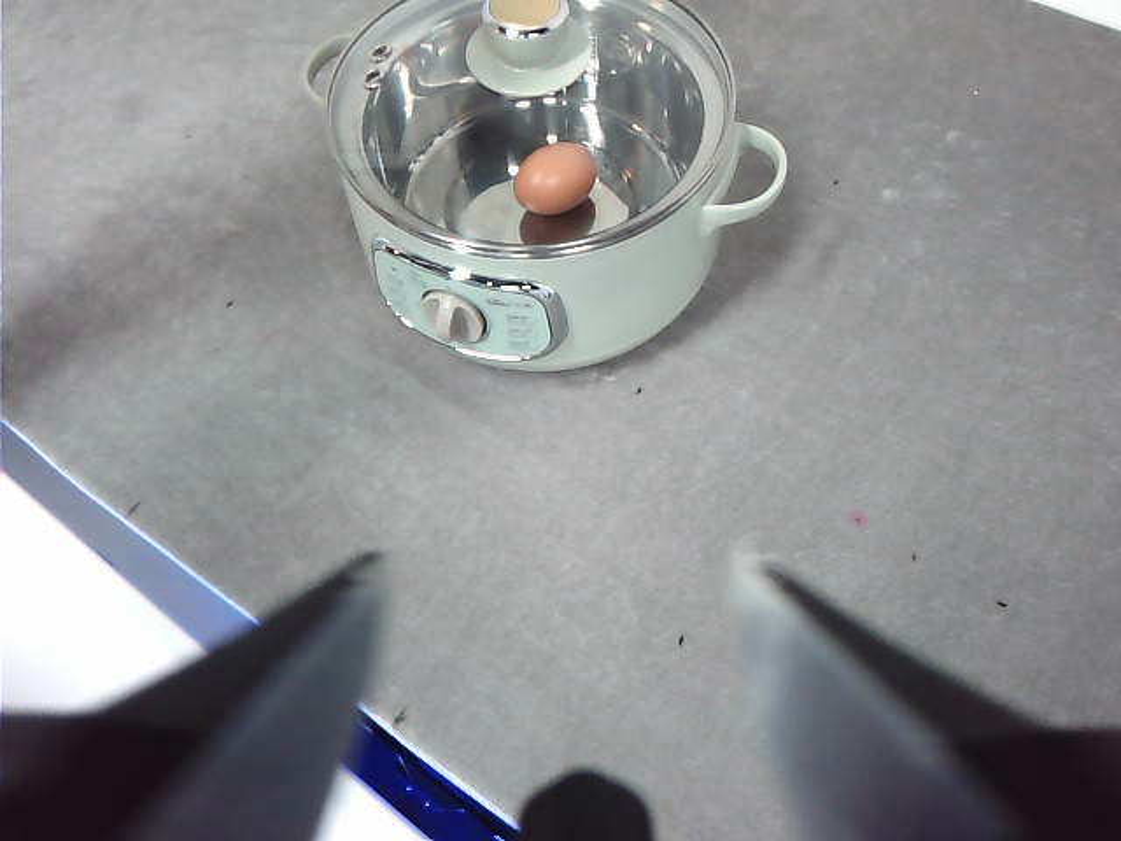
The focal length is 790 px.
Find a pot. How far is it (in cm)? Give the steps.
Position in the image: (578, 298)
Edges: (358, 230), (735, 99)
Size in the image = √((735 − 358)² + (230 − 99)²) = 399 px
Physical size ≈ 23.2 cm
Distance from the camera = focal length × physical size / size in the image = 790 × 23.2 / 399 = 45.9 cm
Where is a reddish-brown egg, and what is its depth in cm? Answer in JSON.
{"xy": [556, 177], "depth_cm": 50.8}
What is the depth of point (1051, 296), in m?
0.55
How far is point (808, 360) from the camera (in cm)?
53.3
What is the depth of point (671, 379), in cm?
52.9
